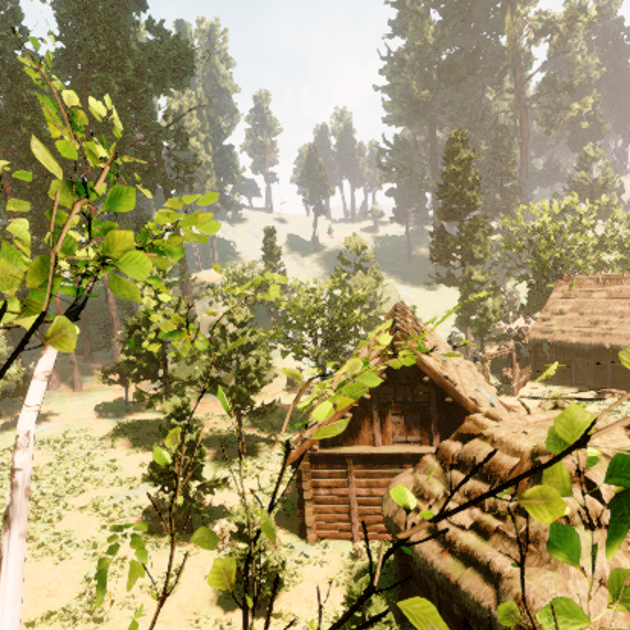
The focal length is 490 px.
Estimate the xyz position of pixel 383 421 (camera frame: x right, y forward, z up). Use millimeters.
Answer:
(2499, 18443, -4087)

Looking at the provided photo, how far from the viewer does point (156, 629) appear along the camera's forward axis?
1487 cm

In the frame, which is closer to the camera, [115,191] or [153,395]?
[115,191]

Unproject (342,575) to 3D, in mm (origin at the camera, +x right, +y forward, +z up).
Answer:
(917, 16925, -9304)

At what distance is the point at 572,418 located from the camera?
3647 millimetres

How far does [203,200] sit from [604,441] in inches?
409

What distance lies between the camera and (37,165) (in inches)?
1696

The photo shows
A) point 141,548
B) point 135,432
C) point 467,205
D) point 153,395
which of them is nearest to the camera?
point 141,548

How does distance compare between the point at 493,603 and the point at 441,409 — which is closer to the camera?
the point at 493,603

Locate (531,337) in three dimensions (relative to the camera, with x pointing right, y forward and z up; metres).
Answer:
(16.82, 40.07, -2.00)

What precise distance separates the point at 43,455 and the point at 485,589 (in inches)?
1104

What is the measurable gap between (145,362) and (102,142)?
83.3 feet

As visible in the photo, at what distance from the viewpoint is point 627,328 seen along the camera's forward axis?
34590 millimetres

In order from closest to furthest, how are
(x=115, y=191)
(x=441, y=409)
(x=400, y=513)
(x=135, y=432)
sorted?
(x=115, y=191) < (x=400, y=513) < (x=441, y=409) < (x=135, y=432)

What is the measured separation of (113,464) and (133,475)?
1655mm

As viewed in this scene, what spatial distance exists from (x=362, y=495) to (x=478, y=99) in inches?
3164

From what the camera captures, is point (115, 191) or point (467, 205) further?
point (467, 205)

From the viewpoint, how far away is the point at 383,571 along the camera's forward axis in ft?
56.0

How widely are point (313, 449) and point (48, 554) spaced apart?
40.0 ft

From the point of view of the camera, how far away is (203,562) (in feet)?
60.4

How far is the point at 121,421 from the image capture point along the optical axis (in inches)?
1392

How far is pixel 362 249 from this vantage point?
53.1 m

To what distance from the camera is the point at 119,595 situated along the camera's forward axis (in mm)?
16579
